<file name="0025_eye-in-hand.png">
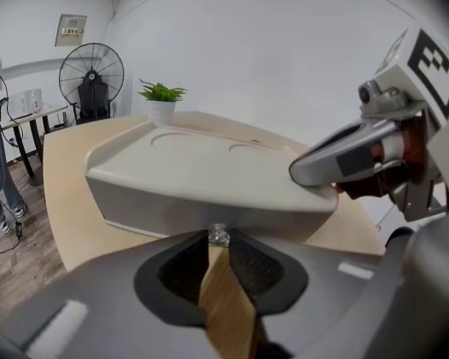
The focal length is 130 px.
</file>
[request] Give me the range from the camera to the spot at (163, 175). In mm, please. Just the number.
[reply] 91
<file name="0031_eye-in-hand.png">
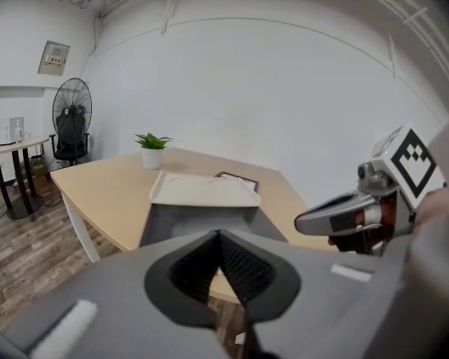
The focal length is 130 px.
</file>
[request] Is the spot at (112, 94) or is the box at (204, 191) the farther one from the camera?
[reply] spot at (112, 94)
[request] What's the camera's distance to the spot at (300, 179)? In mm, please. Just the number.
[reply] 1065
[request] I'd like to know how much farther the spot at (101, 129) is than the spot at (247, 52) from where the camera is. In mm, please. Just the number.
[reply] 545
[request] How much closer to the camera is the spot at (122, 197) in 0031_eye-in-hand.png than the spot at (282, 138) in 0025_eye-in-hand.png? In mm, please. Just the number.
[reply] 444
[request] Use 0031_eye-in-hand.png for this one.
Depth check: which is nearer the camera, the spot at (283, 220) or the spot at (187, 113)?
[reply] spot at (283, 220)
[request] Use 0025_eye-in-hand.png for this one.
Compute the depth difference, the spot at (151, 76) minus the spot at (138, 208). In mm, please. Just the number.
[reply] 905
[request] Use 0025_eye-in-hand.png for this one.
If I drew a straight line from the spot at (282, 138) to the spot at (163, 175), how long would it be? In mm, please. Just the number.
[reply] 809
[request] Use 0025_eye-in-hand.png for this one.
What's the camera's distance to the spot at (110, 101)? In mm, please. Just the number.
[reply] 1467
